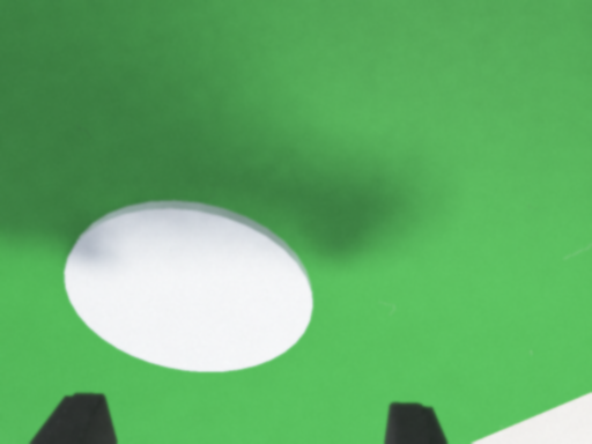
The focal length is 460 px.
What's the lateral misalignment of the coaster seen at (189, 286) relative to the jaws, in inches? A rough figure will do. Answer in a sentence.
I need to move sideways to line up with the coaster seen at (189, 286), and the move is 1 in to the left.
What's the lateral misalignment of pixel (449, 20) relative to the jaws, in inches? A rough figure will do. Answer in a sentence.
I need to move sideways to line up with pixel (449, 20), and the move is 2 in to the right.
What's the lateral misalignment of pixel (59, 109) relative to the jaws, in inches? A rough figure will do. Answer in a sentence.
I need to move sideways to line up with pixel (59, 109), and the move is 2 in to the left.
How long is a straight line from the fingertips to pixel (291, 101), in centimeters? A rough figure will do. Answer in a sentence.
Pixel (291, 101) lies roughly 8 cm from the fingertips.
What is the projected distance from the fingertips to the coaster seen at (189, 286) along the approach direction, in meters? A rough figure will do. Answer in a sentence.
In the gripper's forward direction, the gap from the tips to the coaster seen at (189, 286) measures 0.06 m.
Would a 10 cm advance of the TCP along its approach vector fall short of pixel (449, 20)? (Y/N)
N
